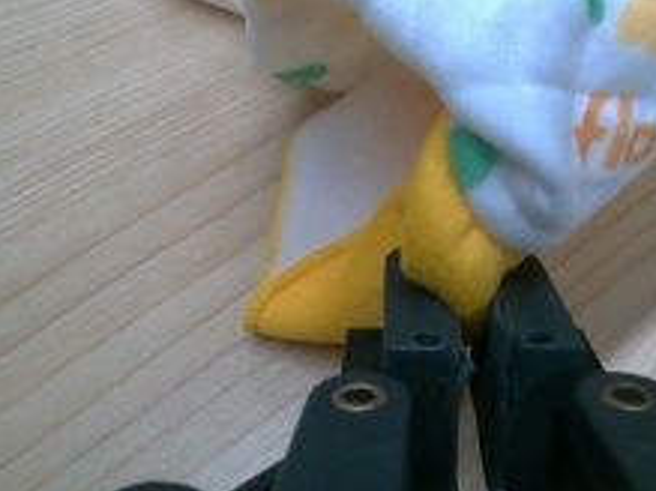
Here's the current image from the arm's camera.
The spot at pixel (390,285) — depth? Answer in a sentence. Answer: In this image, the depth of the spot at pixel (390,285) is roughly 92 mm.
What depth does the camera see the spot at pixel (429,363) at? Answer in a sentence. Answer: The spot at pixel (429,363) lies at roughly 76 mm from the camera.
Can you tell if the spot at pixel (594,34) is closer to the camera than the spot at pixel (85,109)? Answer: yes
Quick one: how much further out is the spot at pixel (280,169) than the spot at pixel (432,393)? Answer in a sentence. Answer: The spot at pixel (280,169) is farther from the camera than the spot at pixel (432,393) by 74 mm.
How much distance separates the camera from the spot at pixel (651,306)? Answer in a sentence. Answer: The picture puts the spot at pixel (651,306) at a depth of 124 mm.
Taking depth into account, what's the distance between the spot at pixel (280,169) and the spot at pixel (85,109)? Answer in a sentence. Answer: The segment joining the spot at pixel (280,169) and the spot at pixel (85,109) has a length of 53 mm.
